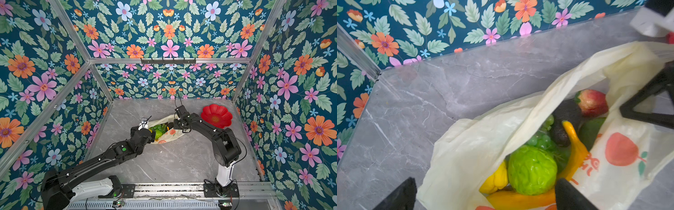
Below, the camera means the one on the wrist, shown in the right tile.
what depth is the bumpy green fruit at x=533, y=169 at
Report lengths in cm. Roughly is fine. The estimated depth of the bumpy green fruit at x=533, y=169 from the camera is 22 centimetres.
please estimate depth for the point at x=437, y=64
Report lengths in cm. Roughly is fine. The distance from the camera to the point at x=437, y=64 is 50 centimetres.
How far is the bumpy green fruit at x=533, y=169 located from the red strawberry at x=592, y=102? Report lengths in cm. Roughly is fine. The segment joining the bumpy green fruit at x=533, y=169 and the red strawberry at x=592, y=102 has a length of 17 centimetres.
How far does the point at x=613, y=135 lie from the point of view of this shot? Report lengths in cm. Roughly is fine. Looking through the camera, the point at x=613, y=135 is about 22 centimetres away.
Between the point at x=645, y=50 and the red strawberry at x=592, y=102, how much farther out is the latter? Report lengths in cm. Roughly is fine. The camera's distance to the red strawberry at x=592, y=102 is greater than its distance to the point at x=645, y=50 by 9 centimetres.
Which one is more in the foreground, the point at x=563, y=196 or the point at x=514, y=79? For the point at x=563, y=196 versus the point at x=514, y=79, closer to the camera is the point at x=563, y=196.
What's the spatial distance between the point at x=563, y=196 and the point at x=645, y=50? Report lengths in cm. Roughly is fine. Going straight from the point at x=563, y=196 to the point at x=645, y=50 covers 23 centimetres.
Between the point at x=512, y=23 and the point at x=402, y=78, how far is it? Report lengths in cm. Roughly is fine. Going straight from the point at x=402, y=78 to the point at x=512, y=23 covers 42 centimetres.
